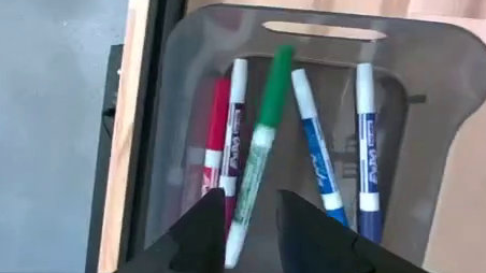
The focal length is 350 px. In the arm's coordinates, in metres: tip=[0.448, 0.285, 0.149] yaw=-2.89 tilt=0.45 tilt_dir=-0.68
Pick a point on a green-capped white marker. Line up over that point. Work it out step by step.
Green-capped white marker: pixel (257, 155)
Going straight down, the gripper lands at: (292, 178)
Offset right in the picture ≈ -0.022 m
Offset up in the picture ≈ 0.015 m
Picture right, in the arm's axes = (cos(yaw), sin(yaw)) = (cos(-2.89), sin(-2.89)) = (-0.969, -0.249)
Picture up, in the arm's axes = (-sin(yaw), cos(yaw)) = (0.249, -0.969)
Move = offset right · picture right + offset up · picture up = -0.022 · (-0.969, -0.249) + 0.015 · (0.249, -0.969) = (0.025, -0.009) m
Target = tip + move = (0.448, 0.285) + (0.025, -0.009) = (0.473, 0.276) m
Length of the move = √(0.025² + (-0.009)²) = 0.027 m
Already lined up (within 0.02 m)? 0.027 ≥ 0.02, so no
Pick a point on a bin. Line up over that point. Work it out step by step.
Bin: pixel (438, 58)
Going straight down, the gripper lands at: (292, 178)
Offset right in the picture ≈ 0.084 m
Offset up in the picture ≈ 0.071 m
Picture right, in the arm's axes = (cos(yaw), sin(yaw)) = (cos(-2.89), sin(-2.89)) = (-0.969, -0.249)
Picture up, in the arm's axes = (-sin(yaw), cos(yaw)) = (0.249, -0.969)
Move = offset right · picture right + offset up · picture up = 0.084 · (-0.969, -0.249) + 0.071 · (0.249, -0.969) = (-0.064, -0.090) m
Target = tip + move = (0.448, 0.285) + (-0.064, -0.090) = (0.384, 0.195) m
Length of the move = √((-0.064)² + (-0.090)²) = 0.110 m
Already lined up (within 0.02 m)? 0.110 ≥ 0.02, so no
